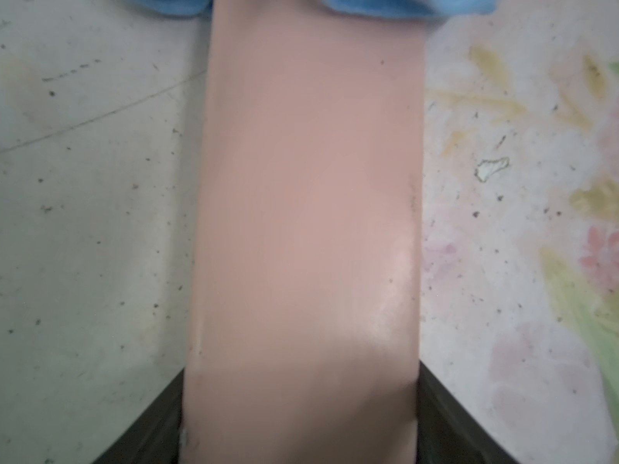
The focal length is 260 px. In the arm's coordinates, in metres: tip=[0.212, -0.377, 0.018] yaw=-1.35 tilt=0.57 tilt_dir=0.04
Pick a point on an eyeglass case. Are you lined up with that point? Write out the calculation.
Eyeglass case: at (305, 201)
Going straight down, the gripper lands at: (300, 364)
Gap right in the picture ~ -0.001 m
Gap up in the picture ~ 0.057 m
Picture right, in the arm's axes = (cos(yaw), sin(yaw)) = (cos(-1.35), sin(-1.35)) = (0.219, -0.976)
Picture up, in the arm's axes = (-sin(yaw), cos(yaw)) = (0.976, 0.219)
Move = gap right * picture right + gap up * picture up = -0.001 * (0.219, -0.976) + 0.057 * (0.976, 0.219) = (0.055, 0.013) m
Target = tip + move = (0.212, -0.377) + (0.055, 0.013) = (0.267, -0.364) m
Distance to move = sqrt(0.055**2 + 0.013**2) = 0.057 m
Lined up (within 0.02 m)? 0.057 >= 0.02, so no
